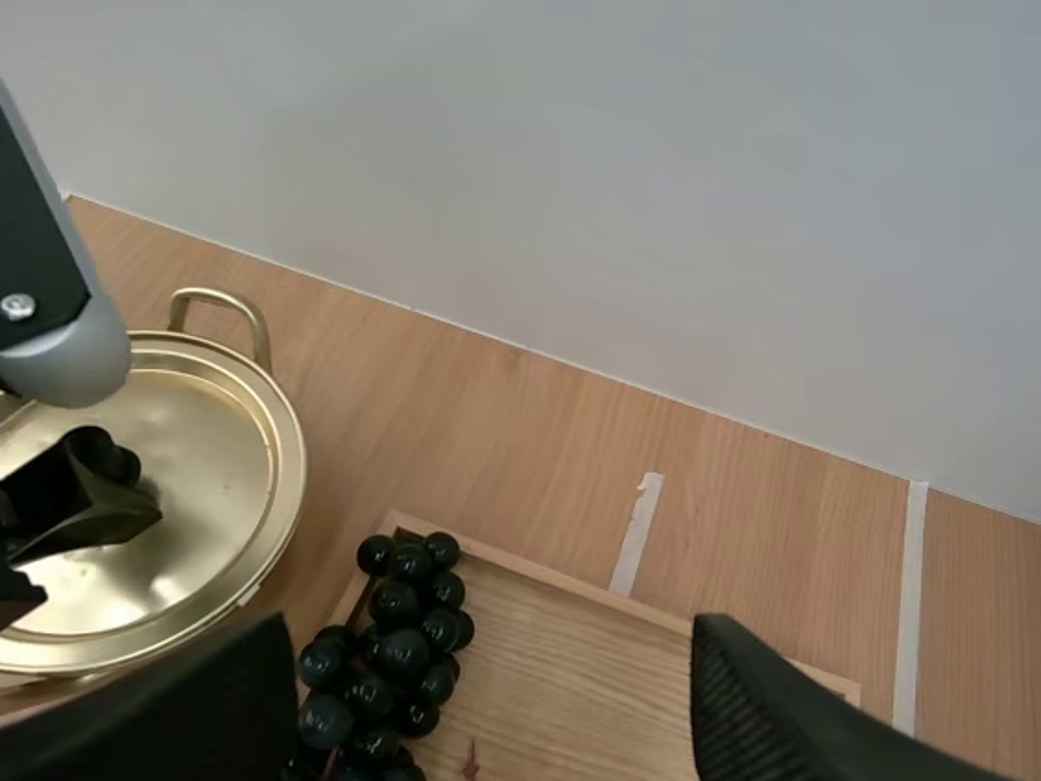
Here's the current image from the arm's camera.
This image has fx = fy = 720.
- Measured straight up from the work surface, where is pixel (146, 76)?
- It's 12.2 centimetres up.
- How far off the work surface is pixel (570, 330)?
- It's 3.2 centimetres up.
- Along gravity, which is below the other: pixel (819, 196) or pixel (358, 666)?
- Pixel (358, 666) is lower.
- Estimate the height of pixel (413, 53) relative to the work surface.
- It's 18.2 centimetres up.
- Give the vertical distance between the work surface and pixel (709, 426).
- Its height is 0.0 centimetres.
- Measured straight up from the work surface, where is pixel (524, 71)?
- It's 18.9 centimetres up.
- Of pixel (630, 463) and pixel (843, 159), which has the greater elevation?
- Pixel (843, 159) is higher.
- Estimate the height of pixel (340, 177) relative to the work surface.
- Its height is 9.4 centimetres.
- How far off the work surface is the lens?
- The camera is at 37.5 centimetres.
